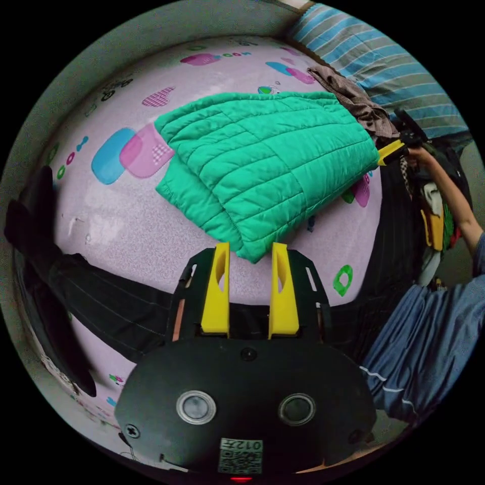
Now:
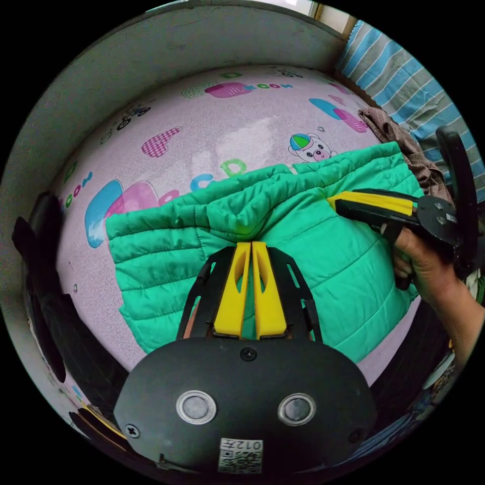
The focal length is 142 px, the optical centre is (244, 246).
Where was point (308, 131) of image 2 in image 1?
[269, 84]
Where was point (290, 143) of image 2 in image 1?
[258, 92]
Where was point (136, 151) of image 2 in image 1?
[137, 106]
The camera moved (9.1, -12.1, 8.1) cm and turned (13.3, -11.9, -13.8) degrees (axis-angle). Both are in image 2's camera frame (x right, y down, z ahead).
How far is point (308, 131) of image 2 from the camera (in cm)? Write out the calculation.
Same point in image 1: (269, 84)
Lens distortion: too large to triangulate
Estimated depth ~ 21.1 cm
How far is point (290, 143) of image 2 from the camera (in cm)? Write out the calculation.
Same point in image 1: (258, 92)
Lens distortion: too large to triangulate
Estimated depth ~ 20.2 cm
